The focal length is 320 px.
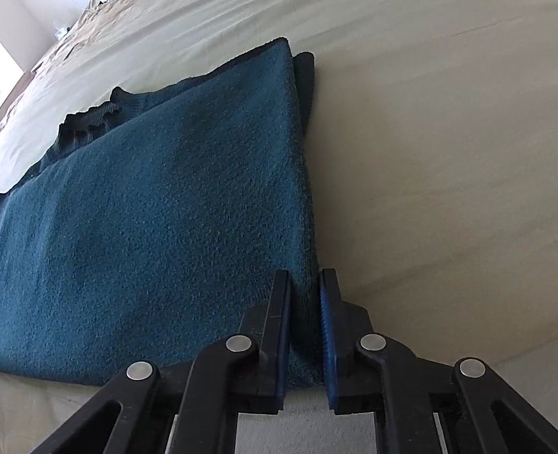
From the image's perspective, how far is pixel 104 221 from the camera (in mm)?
218

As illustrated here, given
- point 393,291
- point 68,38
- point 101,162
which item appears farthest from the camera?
point 68,38

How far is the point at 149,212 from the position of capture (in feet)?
0.652

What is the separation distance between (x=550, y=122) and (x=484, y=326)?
0.122m

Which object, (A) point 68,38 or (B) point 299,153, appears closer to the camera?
(B) point 299,153

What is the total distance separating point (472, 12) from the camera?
0.627 feet

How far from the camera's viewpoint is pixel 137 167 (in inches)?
9.07

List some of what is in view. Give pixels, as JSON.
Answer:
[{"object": "white towel", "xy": [307, 451]}]

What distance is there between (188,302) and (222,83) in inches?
6.97

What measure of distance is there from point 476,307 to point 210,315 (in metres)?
0.118

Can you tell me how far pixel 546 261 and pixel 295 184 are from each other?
0.413 feet

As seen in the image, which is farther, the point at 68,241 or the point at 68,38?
the point at 68,38

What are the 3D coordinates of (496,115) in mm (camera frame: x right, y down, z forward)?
(124, -61, 145)

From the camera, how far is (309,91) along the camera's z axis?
0.701ft

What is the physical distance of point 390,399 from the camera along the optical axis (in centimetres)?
6.0

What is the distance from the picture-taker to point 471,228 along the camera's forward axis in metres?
0.129

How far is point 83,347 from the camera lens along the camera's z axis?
0.552ft

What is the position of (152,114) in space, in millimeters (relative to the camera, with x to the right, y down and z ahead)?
(-115, -97, 261)
